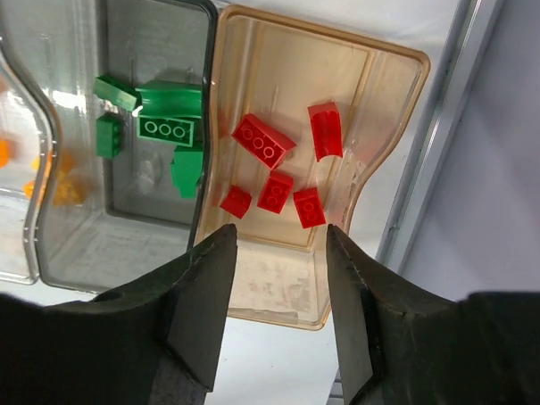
### Estimate the distance between the camera and the small red lego near (306, 199). I need it in millimeters. Just the number.
225

### How big is the gap between the gripper tips and the green brick near (112, 90), in millimeters? Just the number.
126

### To grab the small red lego near (306, 199), do I steer left or right?
right

